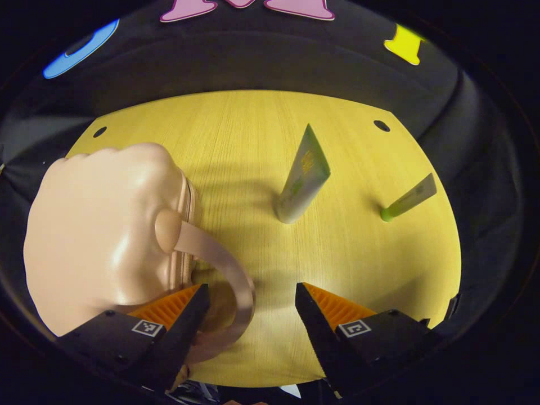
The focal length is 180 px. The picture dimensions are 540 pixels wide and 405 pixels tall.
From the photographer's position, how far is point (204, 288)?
4.87 inches

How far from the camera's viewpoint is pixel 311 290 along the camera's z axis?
120 millimetres

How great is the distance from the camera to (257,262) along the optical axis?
232 millimetres

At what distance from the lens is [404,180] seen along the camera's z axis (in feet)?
1.05

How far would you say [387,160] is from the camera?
1.113 ft

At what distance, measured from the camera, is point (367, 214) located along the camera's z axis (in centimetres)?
28.2

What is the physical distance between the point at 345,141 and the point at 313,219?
223 millimetres

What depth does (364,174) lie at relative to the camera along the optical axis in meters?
0.32

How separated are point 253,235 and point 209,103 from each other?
393 millimetres

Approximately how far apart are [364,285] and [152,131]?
55.0 centimetres

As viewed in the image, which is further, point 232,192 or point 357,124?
point 357,124

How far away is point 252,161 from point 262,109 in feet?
0.62

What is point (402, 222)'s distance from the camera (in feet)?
0.93

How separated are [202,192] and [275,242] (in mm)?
142

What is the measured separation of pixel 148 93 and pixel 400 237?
766 mm

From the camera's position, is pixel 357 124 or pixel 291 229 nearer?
pixel 291 229

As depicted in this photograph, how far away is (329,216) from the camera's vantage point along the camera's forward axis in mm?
273

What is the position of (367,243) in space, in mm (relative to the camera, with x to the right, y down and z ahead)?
(161, 75, 259)

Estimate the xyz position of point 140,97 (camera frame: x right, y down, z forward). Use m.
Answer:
(-0.391, -0.383, 0.357)

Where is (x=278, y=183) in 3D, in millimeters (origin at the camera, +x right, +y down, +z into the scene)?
(14, -35, 290)
